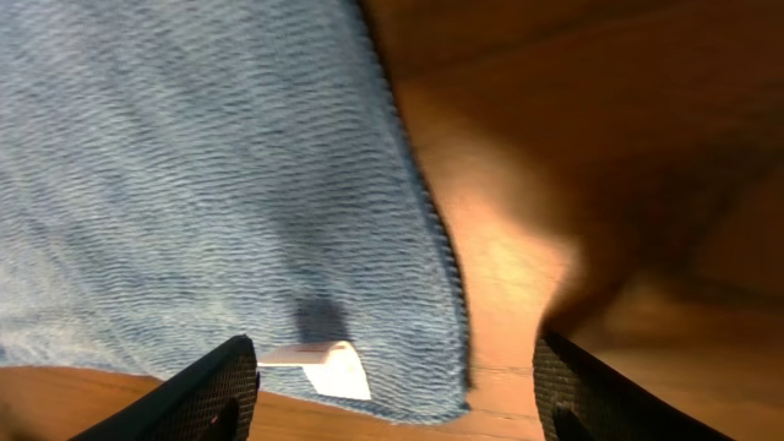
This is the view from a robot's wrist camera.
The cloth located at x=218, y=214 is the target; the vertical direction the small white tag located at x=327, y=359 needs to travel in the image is up.
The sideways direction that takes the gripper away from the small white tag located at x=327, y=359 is right.
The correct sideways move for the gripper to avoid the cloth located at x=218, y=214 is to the right.
